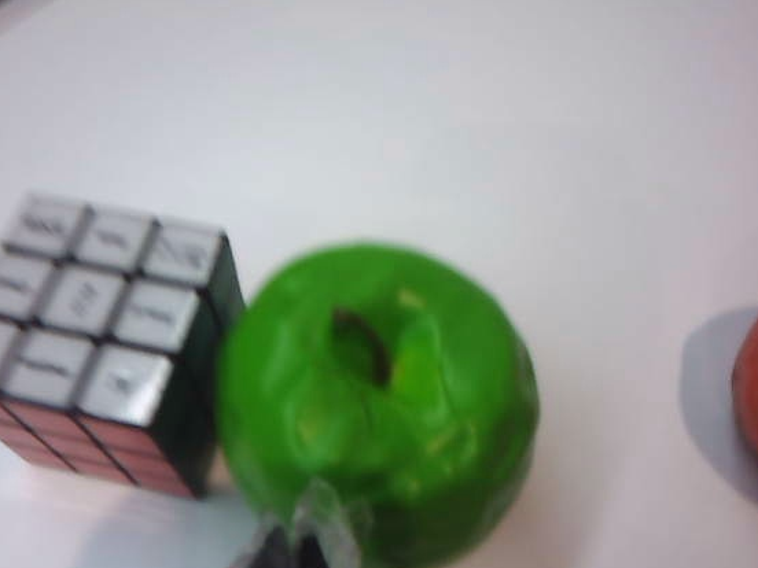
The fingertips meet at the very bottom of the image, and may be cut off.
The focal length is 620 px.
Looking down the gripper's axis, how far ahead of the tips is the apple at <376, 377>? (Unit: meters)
0.046m
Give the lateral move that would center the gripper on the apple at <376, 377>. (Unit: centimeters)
right: 1.4cm
